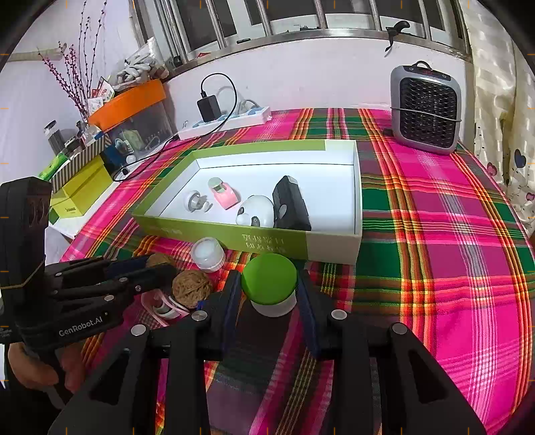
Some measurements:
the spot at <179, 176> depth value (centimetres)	28
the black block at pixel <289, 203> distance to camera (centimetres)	17
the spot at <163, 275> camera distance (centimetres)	15
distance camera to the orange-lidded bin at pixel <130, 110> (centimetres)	41
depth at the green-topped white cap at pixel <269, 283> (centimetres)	11
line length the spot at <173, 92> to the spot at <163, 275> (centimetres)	65
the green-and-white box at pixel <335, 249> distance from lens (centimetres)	14
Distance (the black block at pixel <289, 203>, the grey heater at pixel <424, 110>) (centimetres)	25
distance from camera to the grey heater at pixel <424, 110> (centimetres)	19
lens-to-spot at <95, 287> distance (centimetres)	10
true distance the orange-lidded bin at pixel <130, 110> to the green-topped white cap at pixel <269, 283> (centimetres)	59
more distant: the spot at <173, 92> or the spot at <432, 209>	spot at <173, 92>
